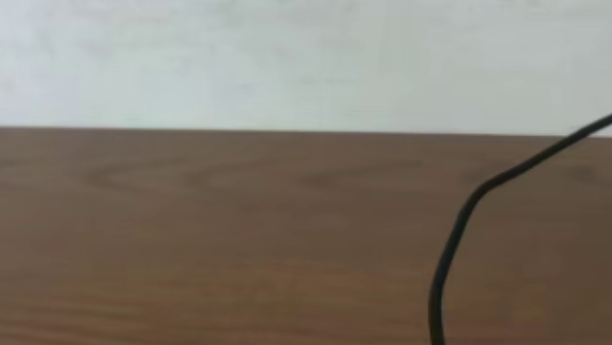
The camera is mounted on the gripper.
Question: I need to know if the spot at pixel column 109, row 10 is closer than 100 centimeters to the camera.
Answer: yes

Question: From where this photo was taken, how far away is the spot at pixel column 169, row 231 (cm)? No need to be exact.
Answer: 48

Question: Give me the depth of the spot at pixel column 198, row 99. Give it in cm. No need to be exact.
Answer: 64

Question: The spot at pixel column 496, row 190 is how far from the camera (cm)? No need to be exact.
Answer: 48

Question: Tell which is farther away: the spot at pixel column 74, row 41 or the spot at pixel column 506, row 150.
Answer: spot at pixel column 74, row 41

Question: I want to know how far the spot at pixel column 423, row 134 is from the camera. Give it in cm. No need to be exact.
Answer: 60

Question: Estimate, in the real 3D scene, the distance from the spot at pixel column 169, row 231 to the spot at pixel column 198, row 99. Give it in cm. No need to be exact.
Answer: 20

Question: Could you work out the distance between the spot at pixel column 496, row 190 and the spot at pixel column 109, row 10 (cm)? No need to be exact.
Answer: 39

